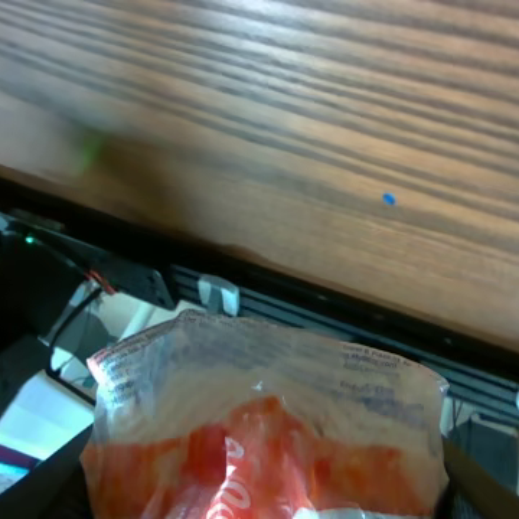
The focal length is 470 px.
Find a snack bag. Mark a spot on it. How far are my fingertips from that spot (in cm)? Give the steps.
Where the fingertips would meet: at (263, 429), depth ≈ 9.5 cm
Snack bag: at (267, 418), depth ≈ 7.0 cm
Forward = object depth − fingertip depth = 7.0 − 9.5 = -2.5 cm
Right of the fingertips ≈ 0.1 cm
Down from the fingertips ≈ -1.1 cm
Distance = √(forward² + right² + down²) = √((-2.5)² + 0.1² + (-1.1)²) = 2.7 cm
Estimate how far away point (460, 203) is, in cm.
19.2
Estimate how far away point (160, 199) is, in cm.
28.3
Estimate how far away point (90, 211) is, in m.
0.336
